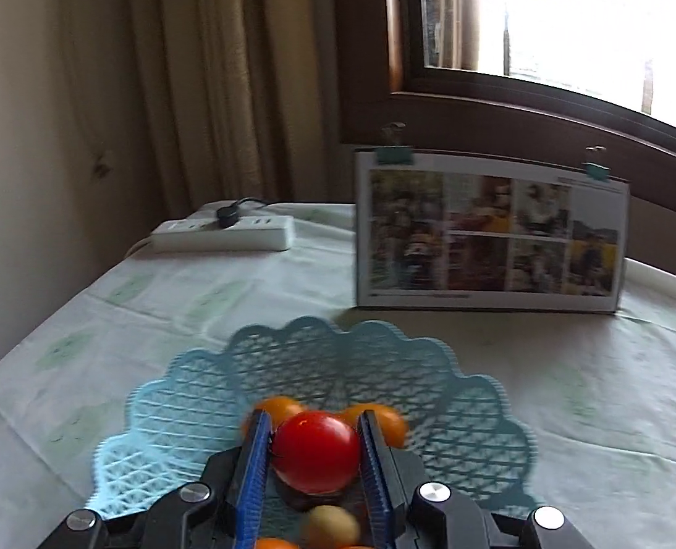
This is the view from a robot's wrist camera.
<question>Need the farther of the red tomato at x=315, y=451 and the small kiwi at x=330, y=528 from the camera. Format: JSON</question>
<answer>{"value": "small kiwi"}</answer>
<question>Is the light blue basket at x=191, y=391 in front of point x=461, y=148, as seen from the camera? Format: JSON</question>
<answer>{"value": true}</answer>
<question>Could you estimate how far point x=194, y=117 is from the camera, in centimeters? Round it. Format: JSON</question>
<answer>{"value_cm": 70}</answer>
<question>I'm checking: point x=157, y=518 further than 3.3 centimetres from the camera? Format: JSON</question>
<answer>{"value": true}</answer>
